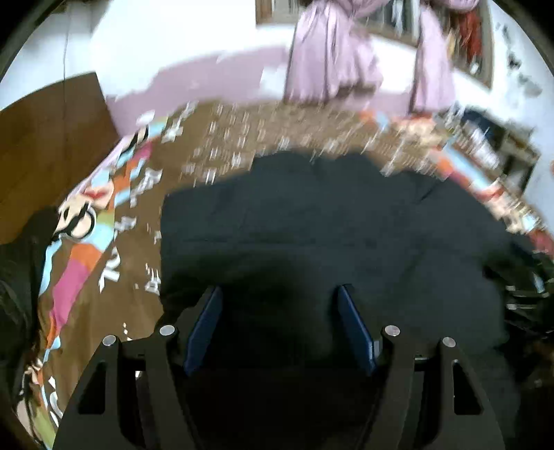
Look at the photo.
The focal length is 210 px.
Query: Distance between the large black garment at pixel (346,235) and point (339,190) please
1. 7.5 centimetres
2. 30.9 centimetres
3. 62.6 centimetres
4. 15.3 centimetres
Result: 1.
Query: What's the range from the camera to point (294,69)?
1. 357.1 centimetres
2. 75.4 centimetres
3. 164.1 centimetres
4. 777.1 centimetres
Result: 2.
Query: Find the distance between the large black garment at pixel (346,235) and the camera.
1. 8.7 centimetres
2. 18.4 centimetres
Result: 2.
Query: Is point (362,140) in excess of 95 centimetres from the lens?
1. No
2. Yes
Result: 1.
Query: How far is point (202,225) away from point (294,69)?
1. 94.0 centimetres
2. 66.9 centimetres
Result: 1.
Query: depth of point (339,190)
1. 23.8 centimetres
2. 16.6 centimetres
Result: 1.
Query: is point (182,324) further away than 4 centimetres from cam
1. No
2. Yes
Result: 2.
